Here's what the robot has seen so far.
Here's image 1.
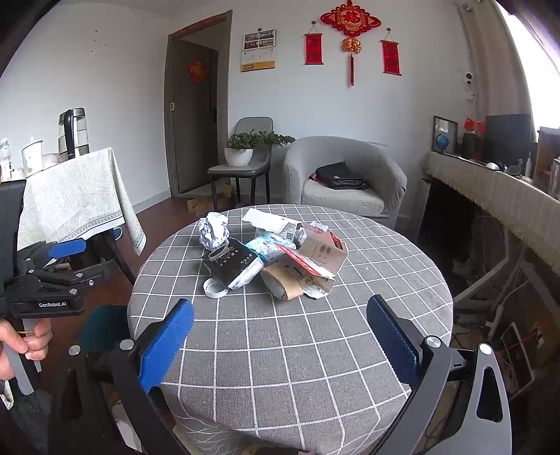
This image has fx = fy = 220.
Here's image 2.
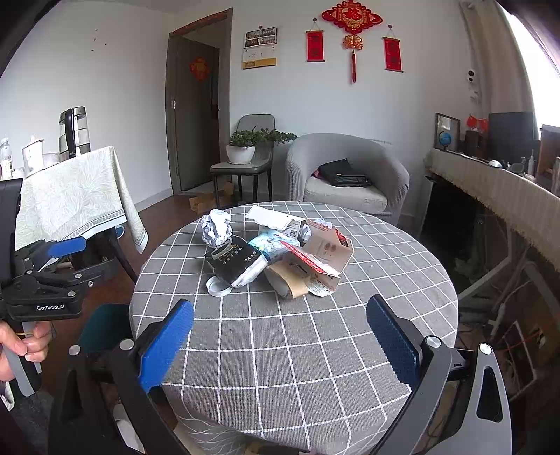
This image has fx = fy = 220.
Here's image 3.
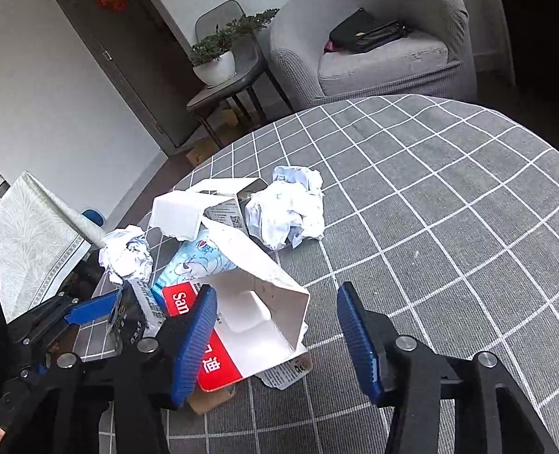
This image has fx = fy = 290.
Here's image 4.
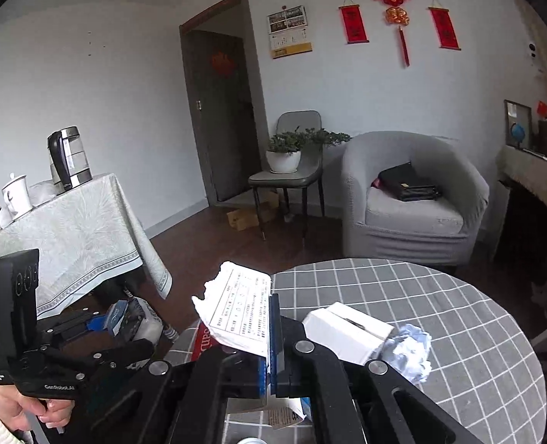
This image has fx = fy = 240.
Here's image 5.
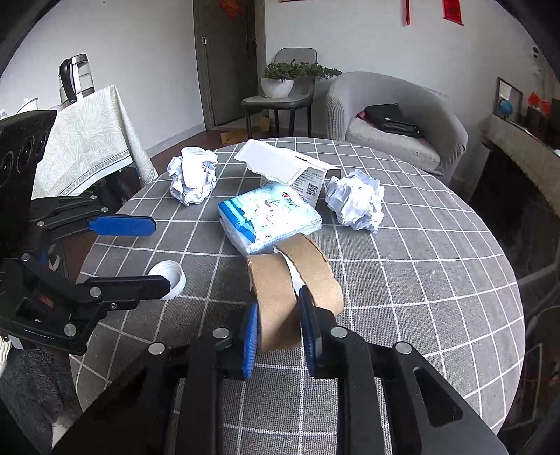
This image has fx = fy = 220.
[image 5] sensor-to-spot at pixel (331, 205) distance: 17.7 centimeters.
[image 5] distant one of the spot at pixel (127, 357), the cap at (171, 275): The cap at (171, 275).
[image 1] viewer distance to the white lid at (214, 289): 25.6 centimeters.
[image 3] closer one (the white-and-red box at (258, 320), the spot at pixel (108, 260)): The white-and-red box at (258, 320).
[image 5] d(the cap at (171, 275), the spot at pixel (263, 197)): 9.9 centimeters.
